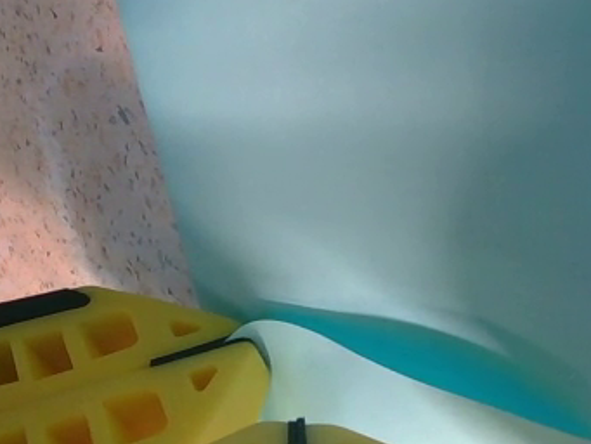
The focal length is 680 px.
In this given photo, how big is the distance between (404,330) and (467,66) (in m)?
0.046

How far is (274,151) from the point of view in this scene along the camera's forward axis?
12.2 cm

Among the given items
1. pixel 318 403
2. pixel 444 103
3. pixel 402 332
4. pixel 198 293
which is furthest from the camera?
pixel 198 293

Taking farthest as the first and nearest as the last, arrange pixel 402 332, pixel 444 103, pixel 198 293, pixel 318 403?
pixel 198 293, pixel 318 403, pixel 402 332, pixel 444 103

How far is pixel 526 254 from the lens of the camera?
0.090m

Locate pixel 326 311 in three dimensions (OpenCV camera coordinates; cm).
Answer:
(0.6, 1.7, 12.7)

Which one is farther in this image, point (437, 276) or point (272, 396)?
point (272, 396)

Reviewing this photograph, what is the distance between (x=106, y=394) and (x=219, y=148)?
2.02 inches

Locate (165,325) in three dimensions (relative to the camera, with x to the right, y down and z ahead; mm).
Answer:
(-27, 21, 141)

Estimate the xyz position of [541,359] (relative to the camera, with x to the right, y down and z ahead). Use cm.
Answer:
(3.4, 1.9, 9.4)

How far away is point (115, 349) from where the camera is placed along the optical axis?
14.3 centimetres

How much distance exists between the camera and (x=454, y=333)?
0.345ft

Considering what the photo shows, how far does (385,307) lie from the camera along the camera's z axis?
4.52 inches

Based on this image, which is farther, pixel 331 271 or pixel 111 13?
pixel 111 13

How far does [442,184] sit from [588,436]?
0.130 ft

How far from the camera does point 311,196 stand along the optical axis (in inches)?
4.68

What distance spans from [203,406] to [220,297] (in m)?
0.032

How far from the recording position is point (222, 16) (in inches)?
4.66

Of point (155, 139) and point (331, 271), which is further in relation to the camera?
point (155, 139)

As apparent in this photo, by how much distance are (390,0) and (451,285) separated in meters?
0.042

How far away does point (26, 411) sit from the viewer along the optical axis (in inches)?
4.78

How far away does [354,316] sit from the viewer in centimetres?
12.2

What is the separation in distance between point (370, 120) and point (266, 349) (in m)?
0.061
